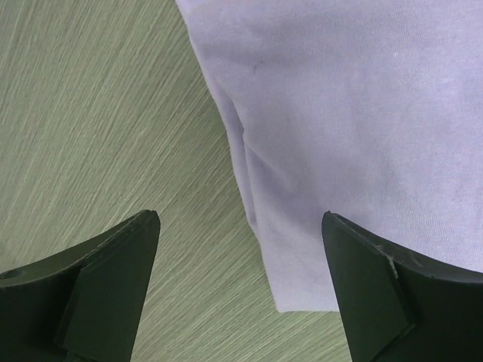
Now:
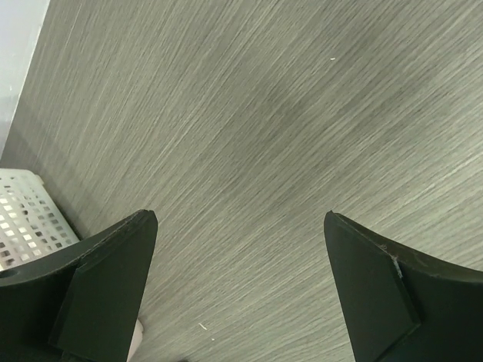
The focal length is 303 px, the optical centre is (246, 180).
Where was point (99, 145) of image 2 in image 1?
[32, 221]
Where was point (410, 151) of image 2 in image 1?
hidden
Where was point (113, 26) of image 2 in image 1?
[37, 99]
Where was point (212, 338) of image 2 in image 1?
out of view
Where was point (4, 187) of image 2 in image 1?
out of view
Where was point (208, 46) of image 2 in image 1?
[143, 125]
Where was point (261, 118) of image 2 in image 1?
[205, 199]
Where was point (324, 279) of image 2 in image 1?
[284, 355]
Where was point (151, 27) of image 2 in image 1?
[80, 102]
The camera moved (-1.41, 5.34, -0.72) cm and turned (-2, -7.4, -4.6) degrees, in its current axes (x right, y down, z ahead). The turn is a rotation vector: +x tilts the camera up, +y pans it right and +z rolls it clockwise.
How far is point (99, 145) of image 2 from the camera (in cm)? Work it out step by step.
Same point in image 1: (32, 221)
Lens distortion: small
Without the rotation = (32, 221) rotated by (2, 7.4, 4.6) degrees = (85, 193)
Parallax in y = 193 - 145 = 48 px
Pixels from centre = 193 - 180 = 13 px
Depth = (focal length * move down - pixels from centre * move ahead) / parallax = (303 * 5.34 - 13 * (-0.72)) / 48 = (1618.02 - (-9.36)) / 48 = 1627.38 / 48 = 33.9 cm
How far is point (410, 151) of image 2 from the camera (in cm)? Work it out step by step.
Same point in image 1: hidden, so can't triangulate
Depth by eye: about 19.4 cm
